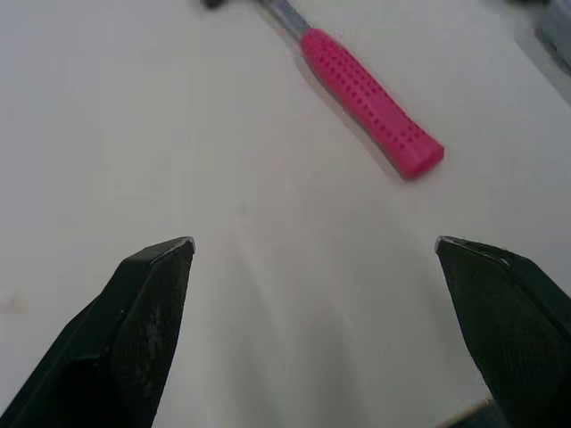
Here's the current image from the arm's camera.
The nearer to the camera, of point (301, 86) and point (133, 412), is point (133, 412).
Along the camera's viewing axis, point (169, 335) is 7.9 centimeters out.
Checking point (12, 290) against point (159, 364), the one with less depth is point (159, 364).
